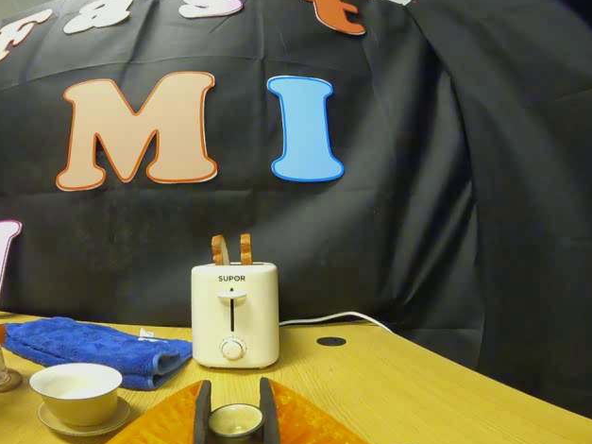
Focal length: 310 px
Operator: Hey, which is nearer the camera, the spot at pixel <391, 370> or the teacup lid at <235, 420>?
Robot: the teacup lid at <235, 420>
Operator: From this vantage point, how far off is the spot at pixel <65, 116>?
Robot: around 59 cm
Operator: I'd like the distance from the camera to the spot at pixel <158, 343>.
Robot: around 41 cm
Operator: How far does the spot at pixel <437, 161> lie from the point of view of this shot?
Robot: around 71 cm
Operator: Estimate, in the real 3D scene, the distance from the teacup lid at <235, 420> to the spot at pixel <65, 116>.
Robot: around 87 cm
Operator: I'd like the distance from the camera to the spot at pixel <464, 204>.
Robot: around 68 cm
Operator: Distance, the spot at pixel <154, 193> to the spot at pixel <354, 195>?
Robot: around 47 cm
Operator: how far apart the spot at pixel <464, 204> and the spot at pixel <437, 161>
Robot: around 14 cm
